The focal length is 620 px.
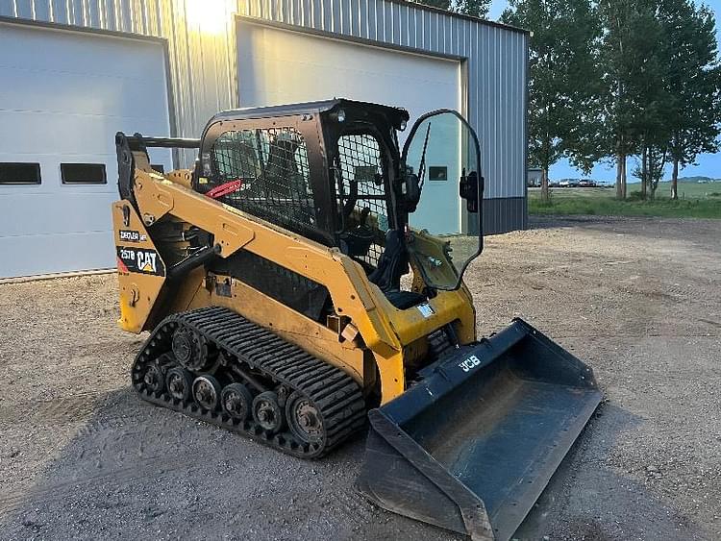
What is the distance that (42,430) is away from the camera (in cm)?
427

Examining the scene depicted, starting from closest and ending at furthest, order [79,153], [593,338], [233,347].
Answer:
[233,347]
[593,338]
[79,153]

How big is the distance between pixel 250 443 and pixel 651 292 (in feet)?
22.1

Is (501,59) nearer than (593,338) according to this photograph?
No

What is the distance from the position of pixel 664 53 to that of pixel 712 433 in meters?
34.4

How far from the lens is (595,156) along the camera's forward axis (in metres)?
31.9

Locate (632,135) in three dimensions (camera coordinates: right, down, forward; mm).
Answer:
(14351, -7163, 32875)

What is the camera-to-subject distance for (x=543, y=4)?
102 ft

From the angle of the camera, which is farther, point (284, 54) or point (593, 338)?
point (284, 54)

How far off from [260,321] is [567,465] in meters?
2.20

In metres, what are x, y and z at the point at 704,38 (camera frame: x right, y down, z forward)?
(18.42, -12.42, 33.34)

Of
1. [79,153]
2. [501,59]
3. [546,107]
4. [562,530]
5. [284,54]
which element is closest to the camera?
[562,530]

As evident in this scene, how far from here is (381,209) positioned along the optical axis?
4.54m

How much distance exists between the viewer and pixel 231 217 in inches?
163

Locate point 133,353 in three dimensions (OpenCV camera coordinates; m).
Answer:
(-2.23, 0.81, 6.09)

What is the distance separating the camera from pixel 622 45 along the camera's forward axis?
107 ft

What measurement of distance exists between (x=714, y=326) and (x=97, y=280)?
8.67 meters

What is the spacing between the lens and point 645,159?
121ft

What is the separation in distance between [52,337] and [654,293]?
7.64 metres

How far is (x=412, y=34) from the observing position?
14086 millimetres

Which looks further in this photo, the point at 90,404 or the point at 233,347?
the point at 90,404

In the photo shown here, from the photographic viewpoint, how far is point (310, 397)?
141 inches

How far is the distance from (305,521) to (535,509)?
3.86 feet
